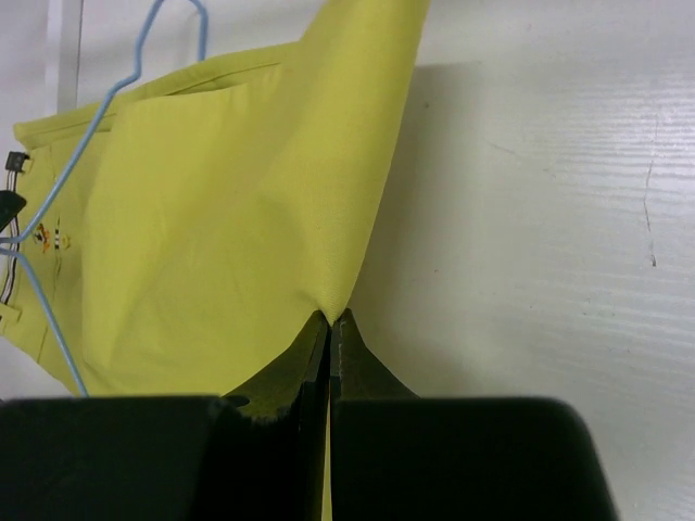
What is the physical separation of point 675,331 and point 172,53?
0.383m

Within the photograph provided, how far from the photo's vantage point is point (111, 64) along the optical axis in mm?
411

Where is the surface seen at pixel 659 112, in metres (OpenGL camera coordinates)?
(0.116, 0.056, -0.158)

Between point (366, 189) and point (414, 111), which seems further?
point (414, 111)

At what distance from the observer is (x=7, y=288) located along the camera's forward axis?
48.1 cm

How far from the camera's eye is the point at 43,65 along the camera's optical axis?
0.512 meters

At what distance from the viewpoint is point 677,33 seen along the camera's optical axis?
0.510ft

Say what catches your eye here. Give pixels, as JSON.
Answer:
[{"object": "trousers", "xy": [238, 218]}]

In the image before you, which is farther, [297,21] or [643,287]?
[297,21]

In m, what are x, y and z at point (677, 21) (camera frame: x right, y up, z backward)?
(0.120, 0.089, -0.155)

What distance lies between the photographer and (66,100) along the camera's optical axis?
45.9 cm

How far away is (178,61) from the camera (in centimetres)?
34.3

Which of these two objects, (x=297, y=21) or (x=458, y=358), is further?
(x=297, y=21)

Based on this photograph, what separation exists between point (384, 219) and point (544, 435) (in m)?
0.200

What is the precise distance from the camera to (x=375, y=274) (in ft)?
0.761

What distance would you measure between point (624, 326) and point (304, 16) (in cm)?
24.3

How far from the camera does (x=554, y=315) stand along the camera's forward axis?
179 millimetres

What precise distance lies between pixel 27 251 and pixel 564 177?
0.519 metres
